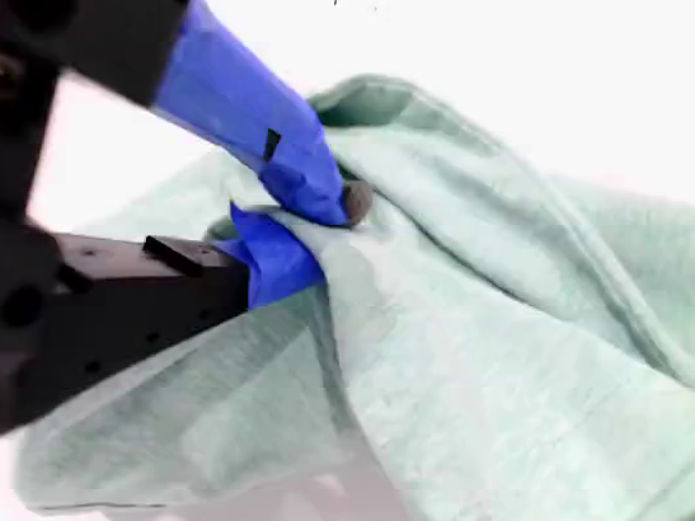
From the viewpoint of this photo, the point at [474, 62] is 189 mm away.
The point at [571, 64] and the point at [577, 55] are 4 mm apart.
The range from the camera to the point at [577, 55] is 170 mm.
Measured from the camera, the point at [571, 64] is 171 mm away.
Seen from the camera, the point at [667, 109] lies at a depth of 152 mm.
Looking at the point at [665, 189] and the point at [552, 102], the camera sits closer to the point at [665, 189].
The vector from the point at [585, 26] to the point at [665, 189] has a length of 67 mm.
